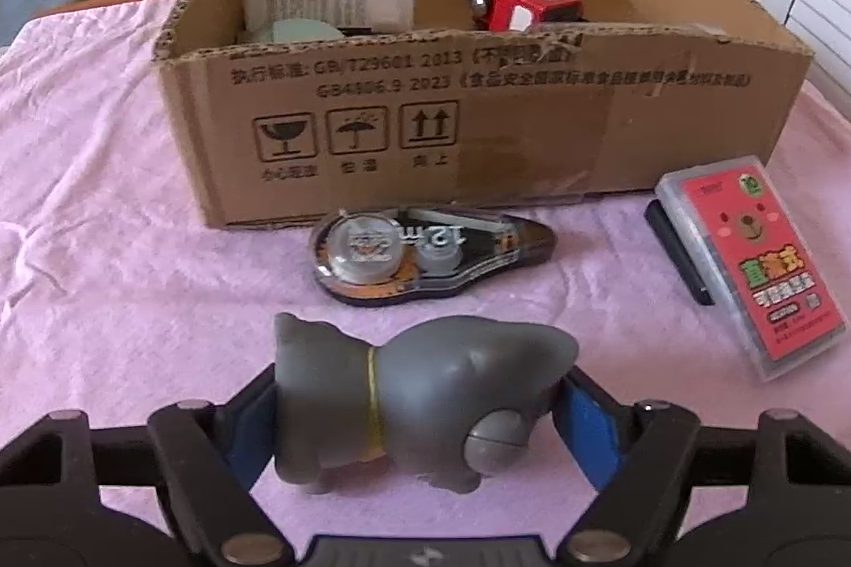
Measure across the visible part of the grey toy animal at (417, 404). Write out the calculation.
True size ≈ 6.1 cm
Edge pixels: (278, 402), (551, 406)
Size in the image = √((551 − 278)² + (406 − 402)²) = 273 px
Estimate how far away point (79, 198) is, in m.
0.222
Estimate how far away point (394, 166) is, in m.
0.205
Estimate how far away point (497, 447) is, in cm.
12.1
